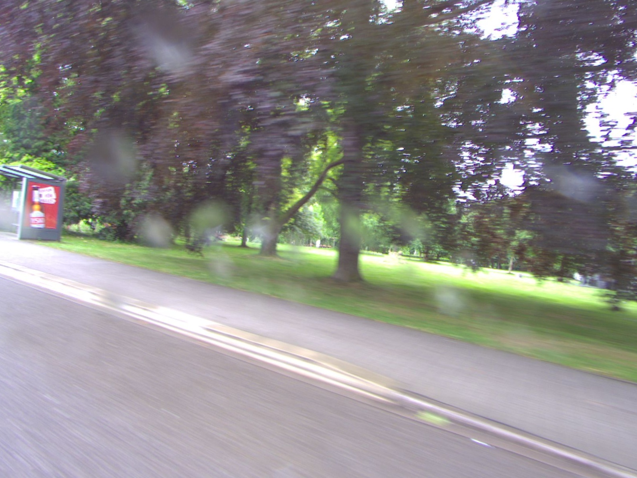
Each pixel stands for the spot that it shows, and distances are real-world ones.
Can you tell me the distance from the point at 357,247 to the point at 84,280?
24.5 ft

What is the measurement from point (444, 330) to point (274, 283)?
5.24m

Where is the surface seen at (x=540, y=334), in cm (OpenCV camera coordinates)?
(440, 182, 788)

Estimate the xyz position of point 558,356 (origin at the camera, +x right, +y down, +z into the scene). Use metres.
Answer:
(3.84, 1.82, 6.34)

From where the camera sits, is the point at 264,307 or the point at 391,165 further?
the point at 264,307

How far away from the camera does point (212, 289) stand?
8986 mm

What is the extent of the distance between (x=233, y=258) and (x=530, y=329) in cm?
1525

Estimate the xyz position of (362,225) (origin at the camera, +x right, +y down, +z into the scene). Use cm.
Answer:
(141, -41, 1263)

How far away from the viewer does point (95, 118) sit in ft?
30.7

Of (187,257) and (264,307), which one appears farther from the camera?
(187,257)

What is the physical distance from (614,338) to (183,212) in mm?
13349

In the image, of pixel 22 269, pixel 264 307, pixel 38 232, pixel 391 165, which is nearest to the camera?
pixel 391 165

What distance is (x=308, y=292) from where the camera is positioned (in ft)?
33.1

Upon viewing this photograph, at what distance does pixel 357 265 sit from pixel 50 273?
817 cm

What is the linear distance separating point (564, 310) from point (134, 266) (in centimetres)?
1404

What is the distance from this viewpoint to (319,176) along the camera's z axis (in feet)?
68.9

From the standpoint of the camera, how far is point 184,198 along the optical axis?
13150mm

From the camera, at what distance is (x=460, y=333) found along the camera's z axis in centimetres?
725

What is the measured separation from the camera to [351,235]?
12.3 metres

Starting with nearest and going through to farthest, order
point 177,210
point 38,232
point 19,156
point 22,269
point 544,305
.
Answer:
point 22,269 → point 177,210 → point 544,305 → point 38,232 → point 19,156

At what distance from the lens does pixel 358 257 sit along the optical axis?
12.4m

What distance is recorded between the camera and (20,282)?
831cm

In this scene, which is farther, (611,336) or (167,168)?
(611,336)
